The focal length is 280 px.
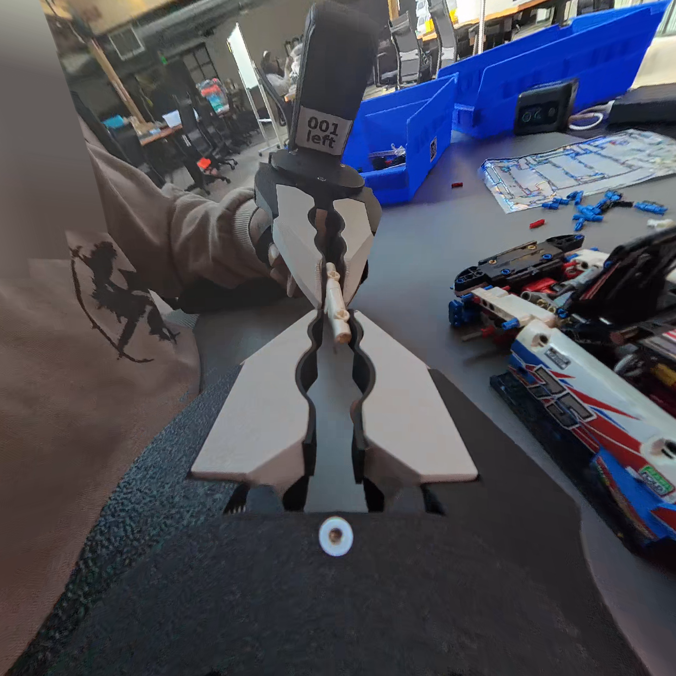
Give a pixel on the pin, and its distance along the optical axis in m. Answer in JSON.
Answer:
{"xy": [336, 305], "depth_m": 0.132}

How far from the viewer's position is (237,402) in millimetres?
81

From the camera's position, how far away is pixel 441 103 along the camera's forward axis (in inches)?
17.82

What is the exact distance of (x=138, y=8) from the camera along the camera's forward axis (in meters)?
4.57

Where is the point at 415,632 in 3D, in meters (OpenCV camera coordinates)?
(0.011, 0.041, 0.040)

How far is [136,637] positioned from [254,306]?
325mm

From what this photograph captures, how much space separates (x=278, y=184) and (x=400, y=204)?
0.29 metres

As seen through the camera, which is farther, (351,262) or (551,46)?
(551,46)

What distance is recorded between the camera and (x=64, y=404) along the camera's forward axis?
0.583ft

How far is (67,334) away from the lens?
19.5cm

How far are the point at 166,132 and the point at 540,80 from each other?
13.780 feet

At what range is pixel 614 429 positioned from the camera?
0.12 metres

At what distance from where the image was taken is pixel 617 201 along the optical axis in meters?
0.28

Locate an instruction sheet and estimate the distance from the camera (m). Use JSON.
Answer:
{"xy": [578, 164], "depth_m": 0.365}

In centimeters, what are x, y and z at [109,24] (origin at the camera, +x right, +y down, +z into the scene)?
(-368.3, -505.6, 456.8)

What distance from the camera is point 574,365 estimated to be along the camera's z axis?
139 mm

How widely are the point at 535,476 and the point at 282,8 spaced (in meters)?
7.34

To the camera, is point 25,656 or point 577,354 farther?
point 577,354

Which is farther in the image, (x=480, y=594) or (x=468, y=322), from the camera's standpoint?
(x=468, y=322)
